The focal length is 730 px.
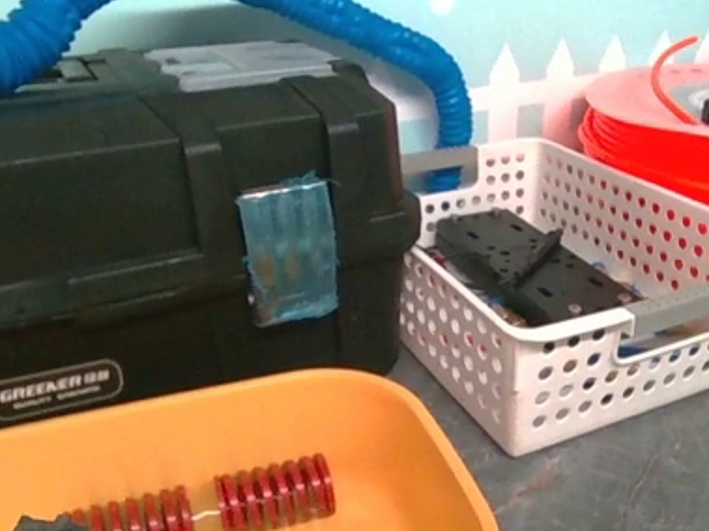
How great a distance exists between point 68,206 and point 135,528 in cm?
14.7

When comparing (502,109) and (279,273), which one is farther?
(502,109)

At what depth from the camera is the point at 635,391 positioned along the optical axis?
38.8cm

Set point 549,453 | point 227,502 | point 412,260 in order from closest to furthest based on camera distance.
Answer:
point 227,502, point 549,453, point 412,260

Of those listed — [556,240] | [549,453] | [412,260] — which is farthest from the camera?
[556,240]

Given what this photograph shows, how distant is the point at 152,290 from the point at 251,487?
10.6 cm

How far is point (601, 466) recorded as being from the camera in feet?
1.20

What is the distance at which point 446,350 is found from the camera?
0.42 meters

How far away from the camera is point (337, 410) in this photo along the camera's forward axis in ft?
1.18

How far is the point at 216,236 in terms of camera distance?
0.37 metres

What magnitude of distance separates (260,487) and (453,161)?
1.181 feet

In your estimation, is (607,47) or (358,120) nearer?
(358,120)

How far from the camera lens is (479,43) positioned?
62.9cm

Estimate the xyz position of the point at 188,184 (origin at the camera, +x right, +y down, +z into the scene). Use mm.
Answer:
(-78, -38, 363)

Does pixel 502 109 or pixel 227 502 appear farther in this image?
pixel 502 109

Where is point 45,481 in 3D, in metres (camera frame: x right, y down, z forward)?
(-0.139, 0.098, 0.340)

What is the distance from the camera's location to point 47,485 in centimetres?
34.0

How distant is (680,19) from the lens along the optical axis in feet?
2.26

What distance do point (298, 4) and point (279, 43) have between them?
4.6 cm

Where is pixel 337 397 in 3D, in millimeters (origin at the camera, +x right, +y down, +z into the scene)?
(-8, 65, 359)

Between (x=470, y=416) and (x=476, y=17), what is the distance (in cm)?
35.9

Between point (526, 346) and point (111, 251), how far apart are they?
20.1cm

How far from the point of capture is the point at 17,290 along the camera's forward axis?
0.35 m
